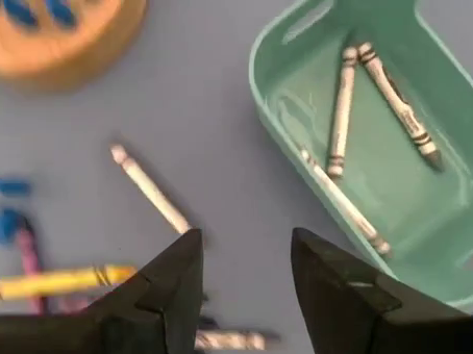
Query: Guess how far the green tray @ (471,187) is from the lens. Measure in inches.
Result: 8.1 inches
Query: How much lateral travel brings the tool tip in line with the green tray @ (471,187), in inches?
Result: 5.6 inches right
